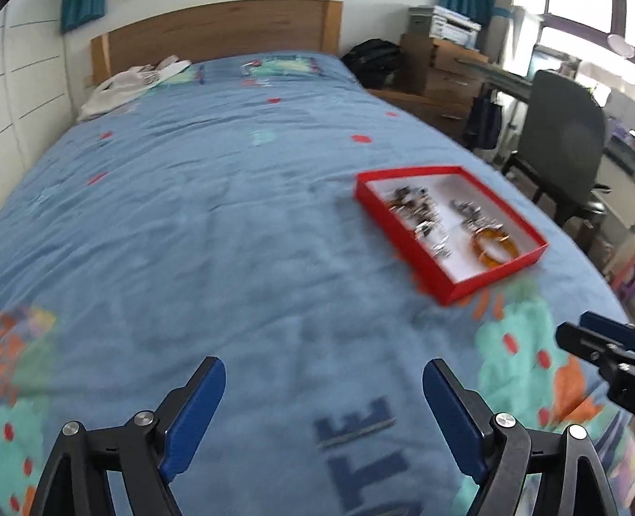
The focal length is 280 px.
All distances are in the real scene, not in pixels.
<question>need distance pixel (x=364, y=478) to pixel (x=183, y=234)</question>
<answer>approximately 12.2 in</answer>
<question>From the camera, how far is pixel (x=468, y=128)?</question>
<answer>approximately 58.1 in</answer>
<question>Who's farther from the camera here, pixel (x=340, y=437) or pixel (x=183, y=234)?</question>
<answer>pixel (x=183, y=234)</answer>
